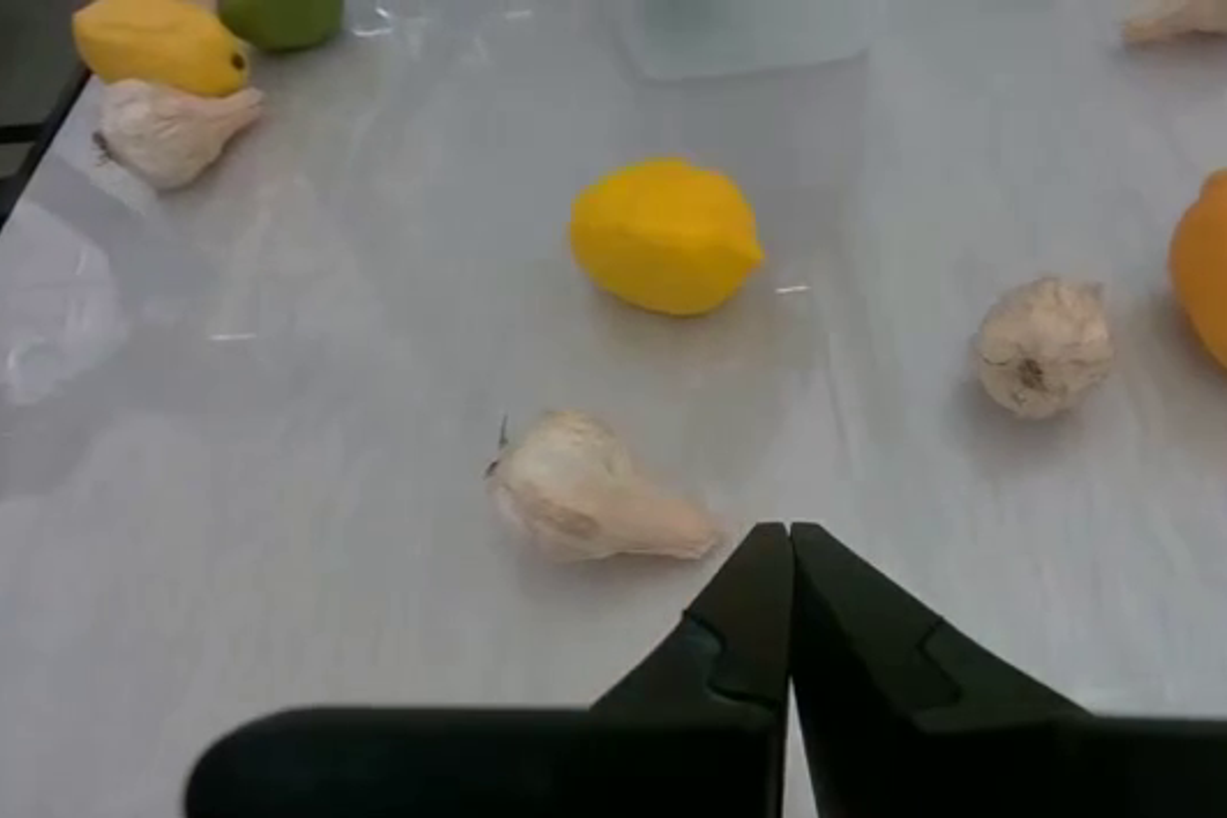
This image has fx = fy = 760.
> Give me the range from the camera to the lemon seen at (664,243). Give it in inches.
approximately 9.5 in
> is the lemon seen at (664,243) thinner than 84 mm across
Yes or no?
yes
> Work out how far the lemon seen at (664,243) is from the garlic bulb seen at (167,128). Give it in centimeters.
approximately 22.3 cm
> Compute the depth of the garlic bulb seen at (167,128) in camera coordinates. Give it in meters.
approximately 0.301 m
